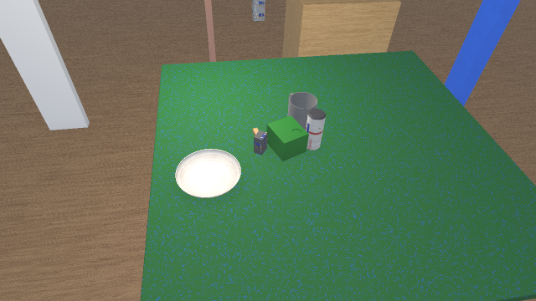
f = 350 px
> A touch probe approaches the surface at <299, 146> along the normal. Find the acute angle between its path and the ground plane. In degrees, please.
0°
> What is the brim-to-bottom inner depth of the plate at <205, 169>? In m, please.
0.023 m
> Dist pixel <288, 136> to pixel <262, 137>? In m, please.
0.079 m
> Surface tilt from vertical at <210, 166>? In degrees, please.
90°
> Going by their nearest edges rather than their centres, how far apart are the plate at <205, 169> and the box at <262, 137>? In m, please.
0.073 m
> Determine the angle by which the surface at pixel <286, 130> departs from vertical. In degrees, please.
89°
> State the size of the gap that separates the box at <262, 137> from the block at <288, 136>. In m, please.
0.012 m
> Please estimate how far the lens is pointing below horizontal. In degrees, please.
45°
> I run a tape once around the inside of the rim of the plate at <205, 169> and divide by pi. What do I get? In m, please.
0.184 m
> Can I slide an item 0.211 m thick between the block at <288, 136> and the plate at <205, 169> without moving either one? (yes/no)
No
